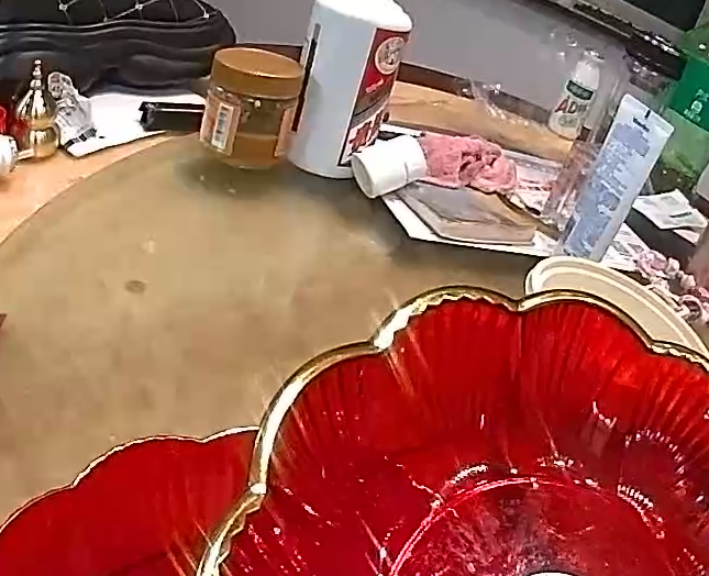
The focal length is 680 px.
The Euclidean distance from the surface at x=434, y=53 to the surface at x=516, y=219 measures 1237 mm.
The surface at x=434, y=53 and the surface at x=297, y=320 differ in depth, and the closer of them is the surface at x=297, y=320.
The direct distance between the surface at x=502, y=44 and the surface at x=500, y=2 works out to 112 mm.
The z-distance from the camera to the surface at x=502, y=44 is 1648 mm.
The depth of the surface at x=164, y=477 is 223 mm.
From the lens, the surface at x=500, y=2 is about 1595 mm away.
